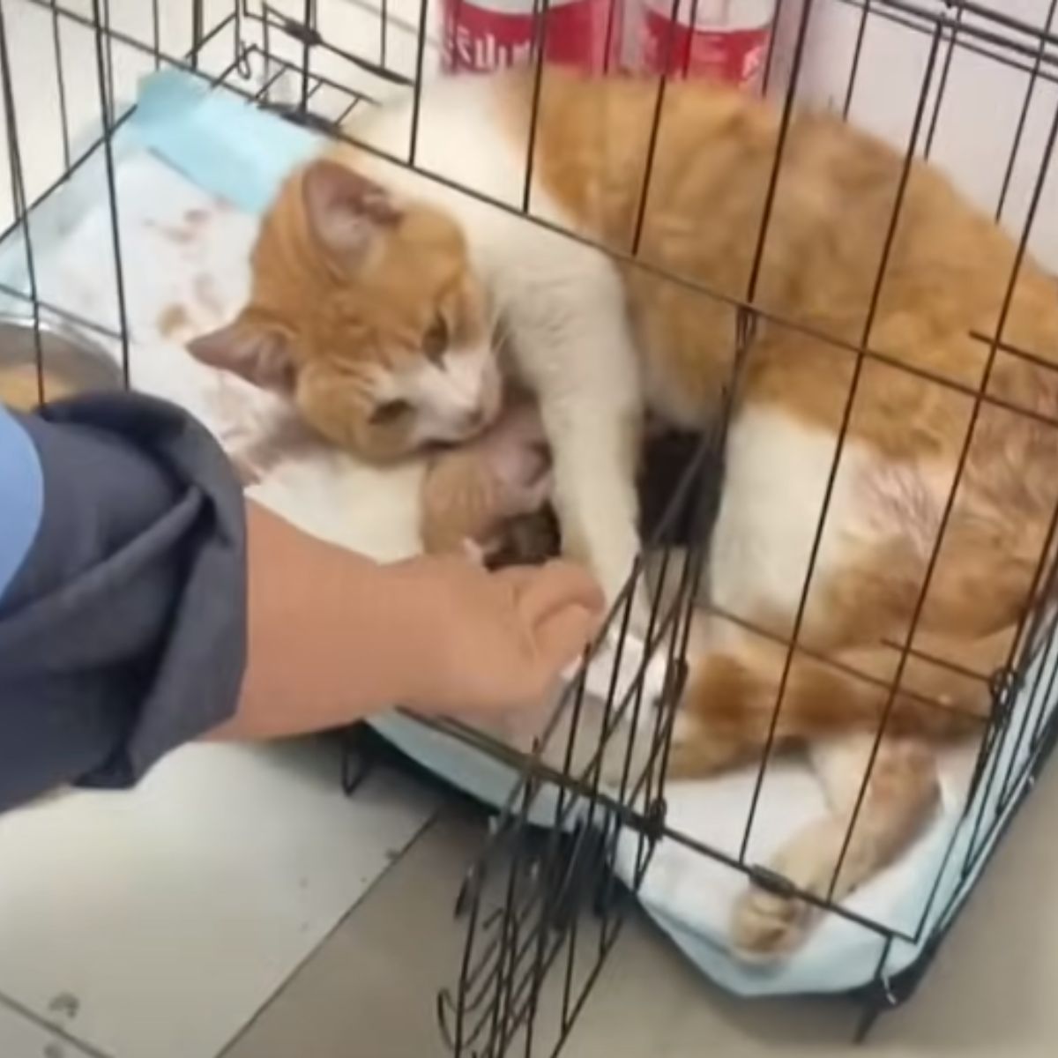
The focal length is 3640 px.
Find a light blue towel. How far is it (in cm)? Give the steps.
Location: (252, 182)
Endpoints: (133, 115), (867, 974)
Apparent size = sqrt((867 - 133)^2 + (974 - 115)^2) = 1130 px
True size ≈ 55.3 cm
Depth = focal length * true size / apparent size = 3640 * 55.3 / 1130 = 178.1 cm
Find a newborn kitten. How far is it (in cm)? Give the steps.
Location: (492, 493)
Endpoints: (458, 550), (534, 404)
Apparent size = sqrt((534 - 458)^2 + (550 - 404)^2) = 165 px
True size ≈ 7.5 cm
Depth = focal length * true size / apparent size = 3640 * 7.5 / 165 = 165.5 cm
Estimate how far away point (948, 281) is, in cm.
157.9
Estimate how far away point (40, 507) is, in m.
1.118
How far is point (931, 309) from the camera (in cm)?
156.5
